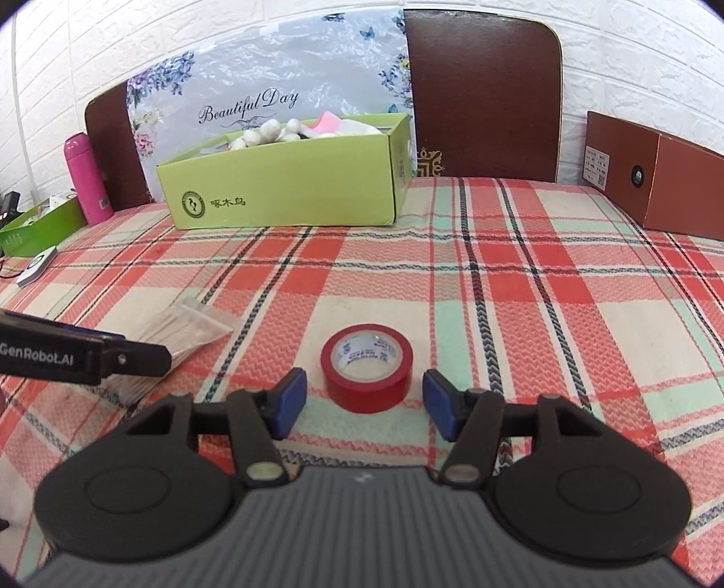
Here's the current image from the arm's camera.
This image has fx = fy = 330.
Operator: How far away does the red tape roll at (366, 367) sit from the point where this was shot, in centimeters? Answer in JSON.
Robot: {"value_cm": 16.6}
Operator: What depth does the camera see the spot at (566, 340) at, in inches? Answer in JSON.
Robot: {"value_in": 7.1}
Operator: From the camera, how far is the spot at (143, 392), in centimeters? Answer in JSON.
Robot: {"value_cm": 16.8}
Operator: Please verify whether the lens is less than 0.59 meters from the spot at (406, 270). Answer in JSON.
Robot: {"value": true}
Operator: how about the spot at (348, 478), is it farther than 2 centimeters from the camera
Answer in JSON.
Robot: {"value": true}
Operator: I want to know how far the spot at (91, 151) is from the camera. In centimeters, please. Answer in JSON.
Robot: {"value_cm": 45.3}
